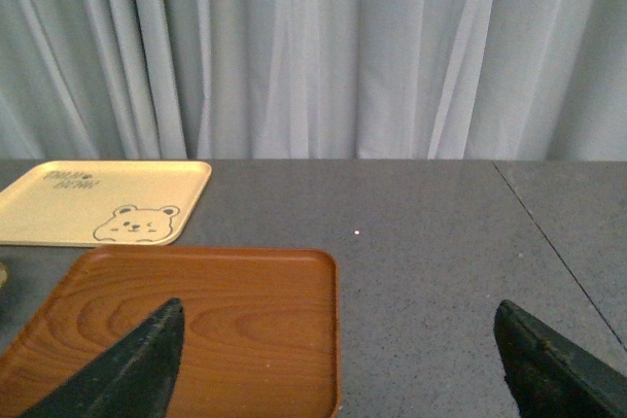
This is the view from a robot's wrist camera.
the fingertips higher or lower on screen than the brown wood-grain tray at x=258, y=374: higher
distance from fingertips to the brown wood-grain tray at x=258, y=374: 11.3 inches
